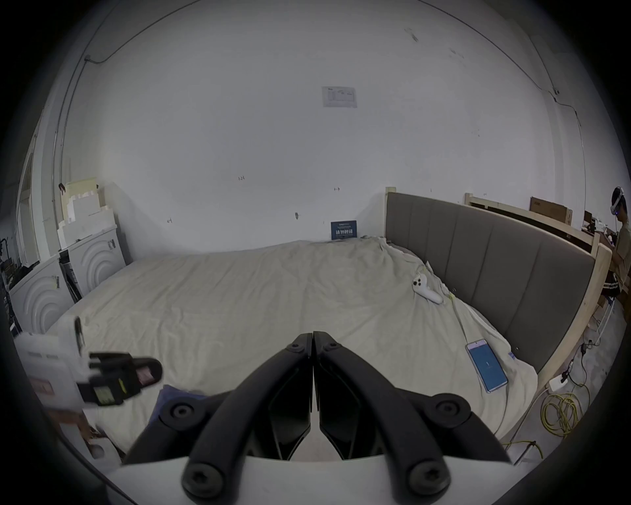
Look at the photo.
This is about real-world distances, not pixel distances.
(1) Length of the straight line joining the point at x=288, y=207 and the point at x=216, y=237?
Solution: 0.546m
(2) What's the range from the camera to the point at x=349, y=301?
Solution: 0.579m
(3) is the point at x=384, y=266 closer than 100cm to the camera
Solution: yep
